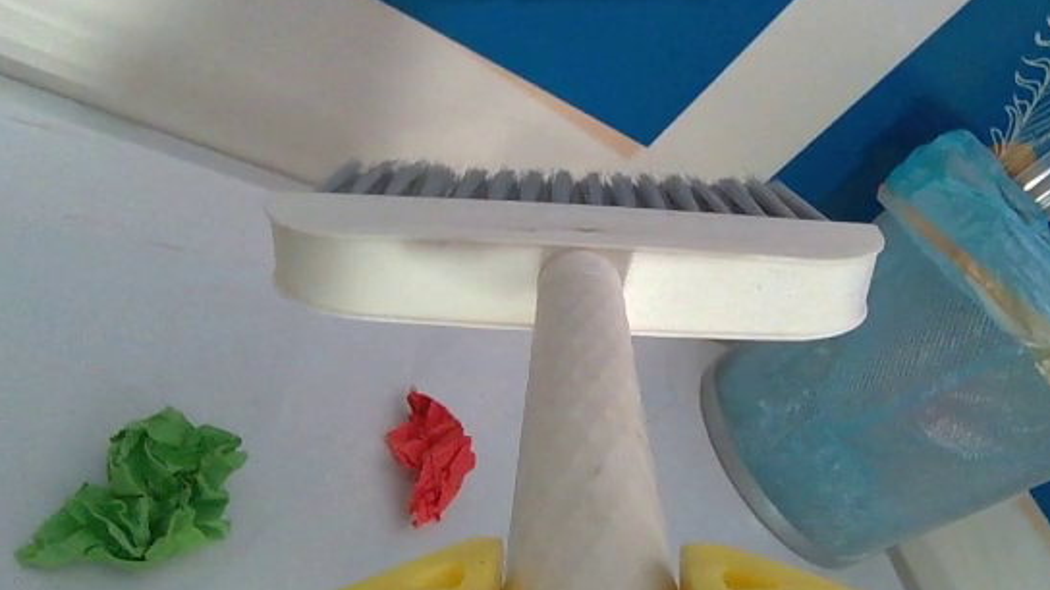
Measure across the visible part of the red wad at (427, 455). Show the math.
True size ≈ 3.8 cm
Opposite edges: (401, 464), (471, 441)
Size in pixels = √((471 - 401)² + (464 - 441)²) = 74 px
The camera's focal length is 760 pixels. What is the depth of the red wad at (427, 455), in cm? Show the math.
Distance from the camera = focal length · true size / size in pixels = 760 · 3.8 / 74 = 39.0 cm
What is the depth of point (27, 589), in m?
0.26
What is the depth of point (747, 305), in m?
0.18
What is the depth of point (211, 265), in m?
0.40
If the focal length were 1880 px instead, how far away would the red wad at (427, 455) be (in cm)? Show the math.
Distance from the camera = focal length · true size / size in pixels = 1880 · 3.8 / 74 = 96.5 cm
